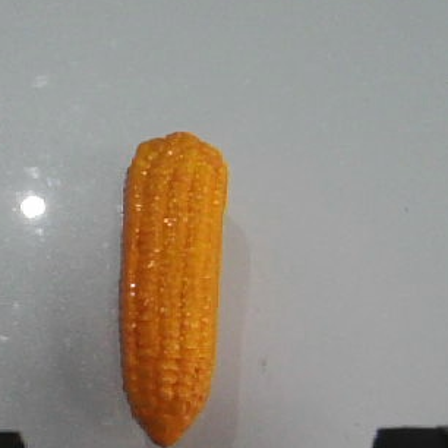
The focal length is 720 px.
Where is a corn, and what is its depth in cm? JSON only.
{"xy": [176, 182], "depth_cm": 30.4}
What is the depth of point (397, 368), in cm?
31.5
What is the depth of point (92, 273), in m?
0.336
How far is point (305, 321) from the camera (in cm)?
32.5
